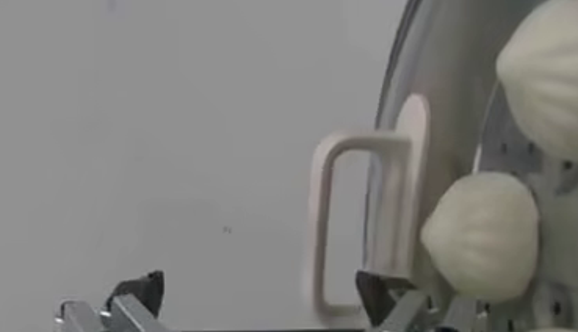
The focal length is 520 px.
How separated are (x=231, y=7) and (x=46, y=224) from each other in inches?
11.49

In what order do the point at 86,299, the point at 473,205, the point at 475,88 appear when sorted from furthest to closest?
the point at 86,299 → the point at 475,88 → the point at 473,205

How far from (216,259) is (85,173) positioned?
16.0 centimetres

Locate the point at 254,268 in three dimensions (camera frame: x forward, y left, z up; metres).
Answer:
(0.532, 0.037, -0.105)

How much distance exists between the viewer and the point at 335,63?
0.54 metres

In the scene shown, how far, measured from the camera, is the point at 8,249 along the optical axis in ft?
1.62

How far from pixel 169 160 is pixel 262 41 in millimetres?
155

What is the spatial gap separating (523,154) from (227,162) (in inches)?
11.32

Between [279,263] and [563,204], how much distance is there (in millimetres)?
306

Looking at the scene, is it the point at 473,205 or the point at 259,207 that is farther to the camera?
the point at 259,207

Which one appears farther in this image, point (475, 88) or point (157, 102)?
point (157, 102)

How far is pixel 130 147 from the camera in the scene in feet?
1.68

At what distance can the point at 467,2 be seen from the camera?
0.985 ft

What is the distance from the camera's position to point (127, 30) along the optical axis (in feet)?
1.69

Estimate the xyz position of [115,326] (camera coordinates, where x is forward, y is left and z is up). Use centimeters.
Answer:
(17.0, 5.9, -5.5)

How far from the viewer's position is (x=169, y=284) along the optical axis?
1.700ft

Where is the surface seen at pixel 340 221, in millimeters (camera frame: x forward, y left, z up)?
(545, -51, -57)

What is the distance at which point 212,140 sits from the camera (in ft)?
1.72

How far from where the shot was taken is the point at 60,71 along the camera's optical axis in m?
0.50

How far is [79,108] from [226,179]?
0.17 metres

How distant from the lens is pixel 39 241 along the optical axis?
499 millimetres

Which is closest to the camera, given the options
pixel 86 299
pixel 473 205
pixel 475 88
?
pixel 473 205
